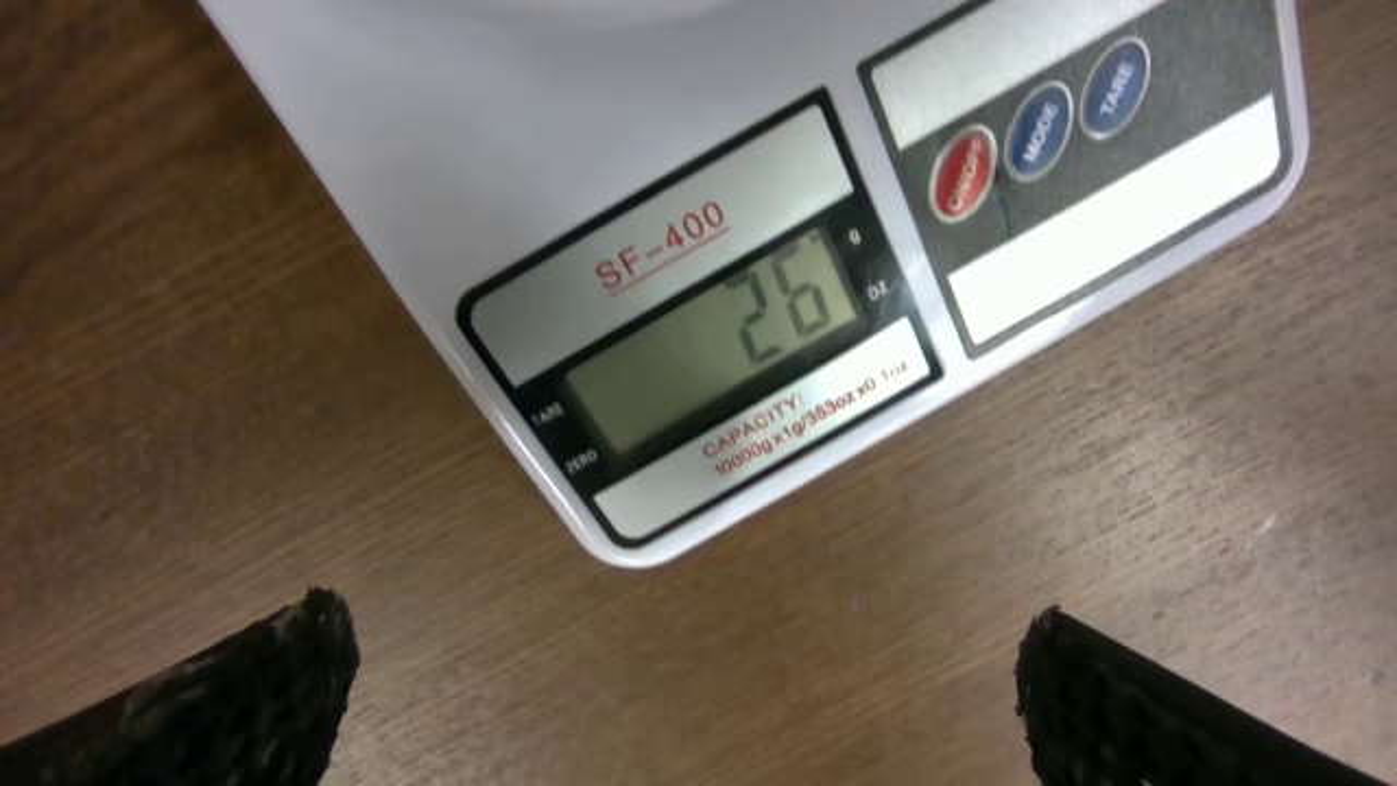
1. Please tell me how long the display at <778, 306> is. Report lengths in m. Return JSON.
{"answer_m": 0.049}
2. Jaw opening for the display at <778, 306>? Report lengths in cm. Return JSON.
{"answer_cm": 1.7}
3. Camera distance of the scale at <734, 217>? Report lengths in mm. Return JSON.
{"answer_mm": 114}
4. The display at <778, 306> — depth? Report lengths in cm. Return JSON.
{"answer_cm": 12.1}
